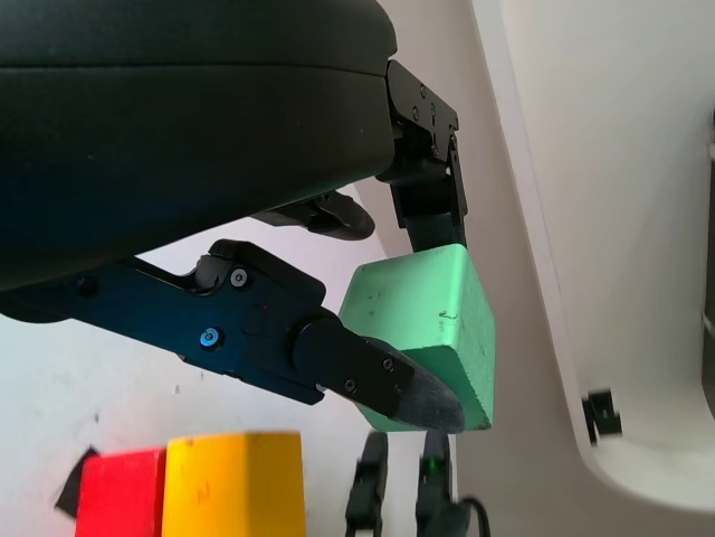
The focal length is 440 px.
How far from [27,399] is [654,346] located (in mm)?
812

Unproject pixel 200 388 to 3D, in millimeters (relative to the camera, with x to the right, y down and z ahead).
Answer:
(-102, 82, 287)

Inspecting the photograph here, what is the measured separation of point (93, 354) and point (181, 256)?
91mm

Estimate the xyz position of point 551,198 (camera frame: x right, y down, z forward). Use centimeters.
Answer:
(25.3, -8.5, 56.7)

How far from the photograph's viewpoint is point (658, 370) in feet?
2.42

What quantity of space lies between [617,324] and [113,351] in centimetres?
70.8

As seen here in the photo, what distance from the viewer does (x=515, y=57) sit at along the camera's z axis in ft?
1.54

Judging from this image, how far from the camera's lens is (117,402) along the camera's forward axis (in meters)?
0.23

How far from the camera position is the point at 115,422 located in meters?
0.23

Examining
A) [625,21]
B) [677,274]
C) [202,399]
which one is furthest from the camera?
[677,274]

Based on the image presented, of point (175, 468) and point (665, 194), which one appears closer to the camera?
point (175, 468)

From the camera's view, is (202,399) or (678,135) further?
(678,135)

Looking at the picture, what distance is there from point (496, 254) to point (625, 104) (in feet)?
0.78

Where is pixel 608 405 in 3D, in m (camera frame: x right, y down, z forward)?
(0.457, 0.256, 0.788)

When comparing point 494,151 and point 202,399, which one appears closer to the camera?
point 202,399

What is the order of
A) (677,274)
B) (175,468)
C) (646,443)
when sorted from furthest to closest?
(646,443), (677,274), (175,468)

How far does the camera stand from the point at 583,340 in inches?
28.21

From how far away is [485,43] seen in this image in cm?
44.1

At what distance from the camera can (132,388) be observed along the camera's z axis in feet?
0.80

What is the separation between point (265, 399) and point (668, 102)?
521 mm

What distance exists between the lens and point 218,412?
0.973ft

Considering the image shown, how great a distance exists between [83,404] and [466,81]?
0.46 metres

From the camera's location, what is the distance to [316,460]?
0.38 meters
